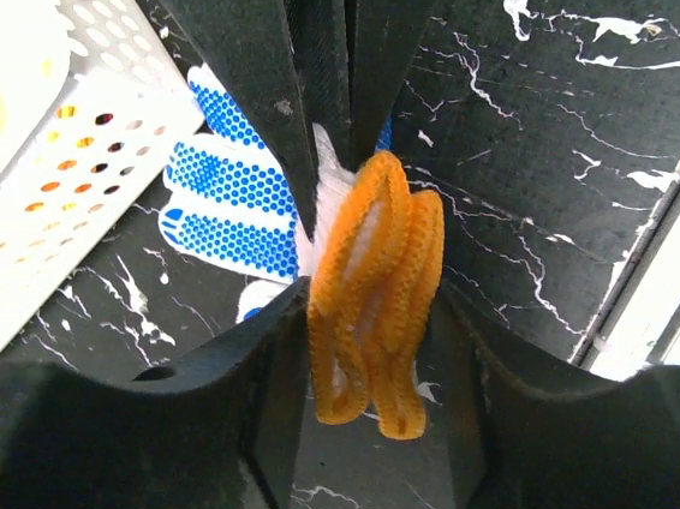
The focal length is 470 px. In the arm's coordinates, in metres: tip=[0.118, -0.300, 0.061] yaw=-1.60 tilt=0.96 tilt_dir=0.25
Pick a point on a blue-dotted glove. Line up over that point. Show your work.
Blue-dotted glove: at (228, 216)
Spot straight below the gripper: (421, 278)
Error right in the image ~ -0.091 m
Error up in the image ~ 0.027 m
Image right, in the arm's axes = (cos(yaw), sin(yaw)) = (cos(-1.60), sin(-1.60)) = (-0.029, -1.000)
Image up, in the arm's axes = (-sin(yaw), cos(yaw)) = (1.000, -0.029)
Move = error right * image right + error up * image up = -0.091 * (-0.029, -1.000) + 0.027 * (1.000, -0.029) = (0.030, 0.090) m
Goal = tip + move = (0.118, -0.300) + (0.030, 0.090) = (0.148, -0.210) m
Length of the move = sqrt(0.030**2 + 0.090**2) = 0.095 m
Lined up before moving (within 0.02 m)? 0.095 >= 0.02, so no
